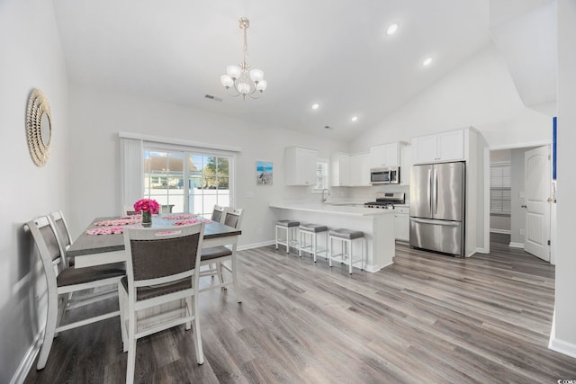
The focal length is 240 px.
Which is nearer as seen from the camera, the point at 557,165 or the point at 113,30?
the point at 557,165

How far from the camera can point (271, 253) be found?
4609 mm

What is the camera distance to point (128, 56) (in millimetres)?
3096

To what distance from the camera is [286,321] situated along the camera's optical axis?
223 centimetres

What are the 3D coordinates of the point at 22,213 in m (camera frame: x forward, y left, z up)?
(1.70, 1.90, -0.16)

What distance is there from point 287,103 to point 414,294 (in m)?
3.85

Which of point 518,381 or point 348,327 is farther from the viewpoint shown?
point 348,327

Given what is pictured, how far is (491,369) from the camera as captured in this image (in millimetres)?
1617

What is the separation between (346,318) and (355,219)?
1.83 metres

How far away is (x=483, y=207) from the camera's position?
4.65 m

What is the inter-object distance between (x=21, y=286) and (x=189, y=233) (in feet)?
4.02

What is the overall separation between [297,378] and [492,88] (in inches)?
228

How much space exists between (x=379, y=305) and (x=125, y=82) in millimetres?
4479

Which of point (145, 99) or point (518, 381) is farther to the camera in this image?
point (145, 99)

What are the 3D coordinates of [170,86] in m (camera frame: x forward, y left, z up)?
(3.72, 1.84, 1.65)

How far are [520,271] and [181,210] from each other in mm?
5476

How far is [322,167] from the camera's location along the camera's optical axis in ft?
21.5

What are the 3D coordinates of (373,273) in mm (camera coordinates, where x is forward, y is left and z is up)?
(3465, -1257, -1197)

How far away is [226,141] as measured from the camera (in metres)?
4.70

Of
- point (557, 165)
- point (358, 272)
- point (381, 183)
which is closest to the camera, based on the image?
point (557, 165)

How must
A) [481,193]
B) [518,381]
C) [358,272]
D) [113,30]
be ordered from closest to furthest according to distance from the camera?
[518,381], [113,30], [358,272], [481,193]

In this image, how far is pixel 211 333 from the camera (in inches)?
81.0

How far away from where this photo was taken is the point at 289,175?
552cm
